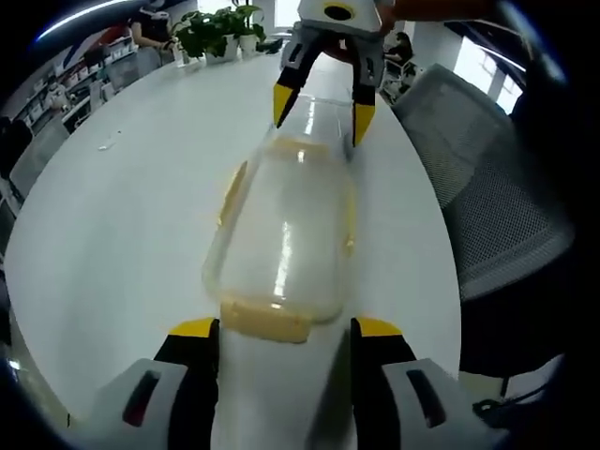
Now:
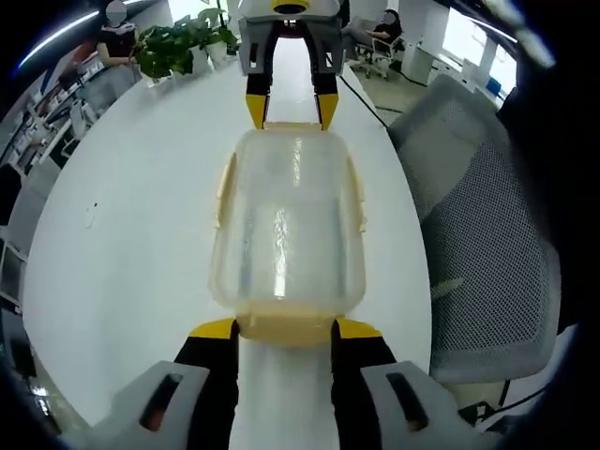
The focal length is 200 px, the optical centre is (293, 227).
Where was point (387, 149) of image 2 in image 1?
[390, 115]
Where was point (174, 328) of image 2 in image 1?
[177, 203]
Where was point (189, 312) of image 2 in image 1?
[200, 187]
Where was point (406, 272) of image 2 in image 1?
[414, 184]
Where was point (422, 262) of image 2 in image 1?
[427, 183]
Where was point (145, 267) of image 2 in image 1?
[163, 160]
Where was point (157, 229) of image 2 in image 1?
[185, 135]
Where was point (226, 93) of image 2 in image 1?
[255, 70]
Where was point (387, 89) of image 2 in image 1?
hidden
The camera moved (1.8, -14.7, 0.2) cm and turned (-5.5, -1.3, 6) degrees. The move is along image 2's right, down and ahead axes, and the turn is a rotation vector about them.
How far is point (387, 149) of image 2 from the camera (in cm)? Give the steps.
In image 1: (390, 115)
Lens distortion: too large to triangulate
Estimated depth ~ 29.8 cm
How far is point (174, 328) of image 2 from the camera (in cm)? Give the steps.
In image 1: (177, 203)
Lens distortion: too large to triangulate
Estimated depth ~ 17.8 cm
